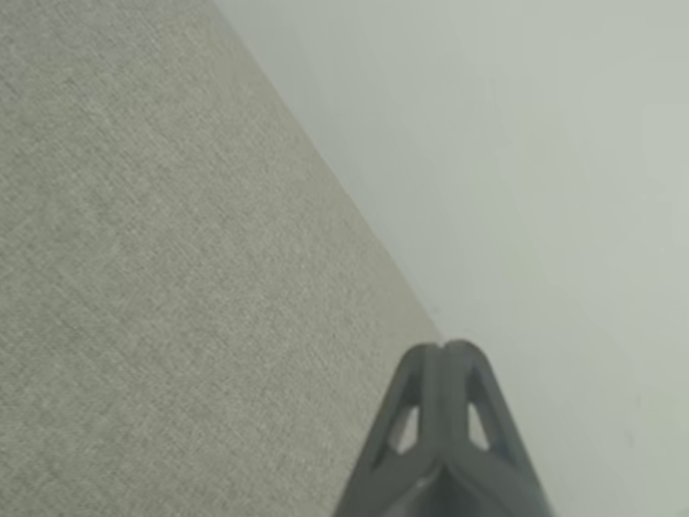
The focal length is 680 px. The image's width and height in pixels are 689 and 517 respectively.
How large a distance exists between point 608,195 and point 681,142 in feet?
0.264

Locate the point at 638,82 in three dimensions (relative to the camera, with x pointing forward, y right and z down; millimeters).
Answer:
(565, 254, -155)

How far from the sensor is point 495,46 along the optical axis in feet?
1.891

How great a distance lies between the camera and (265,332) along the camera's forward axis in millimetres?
295

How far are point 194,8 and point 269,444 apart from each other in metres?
0.239

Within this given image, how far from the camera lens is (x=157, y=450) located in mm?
222

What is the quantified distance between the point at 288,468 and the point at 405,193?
42.7 cm

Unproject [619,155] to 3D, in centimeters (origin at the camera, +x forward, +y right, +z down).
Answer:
(60.0, 25.2, -9.8)

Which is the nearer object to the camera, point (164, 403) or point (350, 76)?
point (164, 403)

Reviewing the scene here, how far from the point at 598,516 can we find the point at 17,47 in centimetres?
85.8

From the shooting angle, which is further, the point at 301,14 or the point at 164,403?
the point at 301,14

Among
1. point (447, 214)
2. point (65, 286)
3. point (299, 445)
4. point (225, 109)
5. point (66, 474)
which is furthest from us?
point (447, 214)

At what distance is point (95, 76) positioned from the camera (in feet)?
0.911

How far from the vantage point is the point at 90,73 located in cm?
27.6

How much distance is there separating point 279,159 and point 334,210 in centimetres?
5.6

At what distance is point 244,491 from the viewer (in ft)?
0.801

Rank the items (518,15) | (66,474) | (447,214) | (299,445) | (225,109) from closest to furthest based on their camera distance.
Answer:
(66,474), (299,445), (225,109), (518,15), (447,214)

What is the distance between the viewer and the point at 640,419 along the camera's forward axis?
0.753 m

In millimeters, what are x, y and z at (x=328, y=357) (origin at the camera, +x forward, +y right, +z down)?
(331, -7, 48)

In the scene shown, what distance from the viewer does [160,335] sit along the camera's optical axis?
0.244 meters

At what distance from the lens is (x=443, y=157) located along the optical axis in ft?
2.086

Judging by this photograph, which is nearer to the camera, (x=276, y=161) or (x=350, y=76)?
(x=276, y=161)
